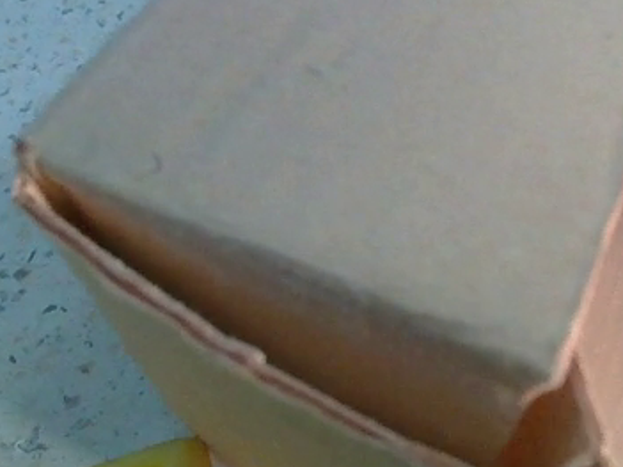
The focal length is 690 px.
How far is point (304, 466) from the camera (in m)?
0.067
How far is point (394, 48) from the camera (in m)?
0.053
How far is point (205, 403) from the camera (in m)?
0.069
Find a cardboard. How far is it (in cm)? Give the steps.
Position in the image: (332, 183)
Opposite edges: (35, 127), (600, 245)
Span in pixels = √((600 − 35)² + (245 − 127)²) = 577 px
Actual span ≈ 4.2 cm
Depth = focal length × actual span / span in pixels = 690 × 4.2 / 577 = 5.0 cm
